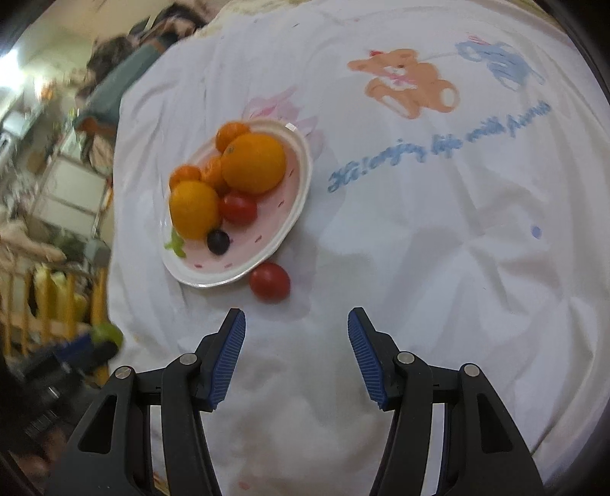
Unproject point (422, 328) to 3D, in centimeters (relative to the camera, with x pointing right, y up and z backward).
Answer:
(8.2, -4.8, -13.1)

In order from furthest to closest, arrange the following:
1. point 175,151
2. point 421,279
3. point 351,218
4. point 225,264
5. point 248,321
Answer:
point 175,151 → point 225,264 → point 248,321 → point 351,218 → point 421,279

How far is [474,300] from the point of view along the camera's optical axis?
123 mm

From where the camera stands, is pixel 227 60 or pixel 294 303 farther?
pixel 227 60

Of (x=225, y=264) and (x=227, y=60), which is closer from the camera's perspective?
(x=225, y=264)

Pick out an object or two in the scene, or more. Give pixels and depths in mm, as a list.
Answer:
- white cloth (419, 267): 141 mm
- printed bear (410, 82): 178 mm
- plate (297, 198): 188 mm
- stray tomato (270, 282): 178 mm

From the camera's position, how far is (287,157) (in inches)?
8.63

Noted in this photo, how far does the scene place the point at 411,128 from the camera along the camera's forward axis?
0.167 m

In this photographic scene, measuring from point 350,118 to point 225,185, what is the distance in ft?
0.480

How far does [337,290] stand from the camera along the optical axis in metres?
0.163

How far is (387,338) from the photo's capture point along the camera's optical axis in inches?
3.52

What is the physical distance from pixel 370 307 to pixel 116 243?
0.360m

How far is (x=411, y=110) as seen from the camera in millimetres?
172

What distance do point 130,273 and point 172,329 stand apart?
10.9 cm

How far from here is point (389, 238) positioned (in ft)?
0.497

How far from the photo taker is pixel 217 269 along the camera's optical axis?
8.42 inches

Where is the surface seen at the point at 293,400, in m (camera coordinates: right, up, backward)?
(-0.002, -0.113, -0.156)

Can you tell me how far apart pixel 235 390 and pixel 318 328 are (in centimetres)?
9.7
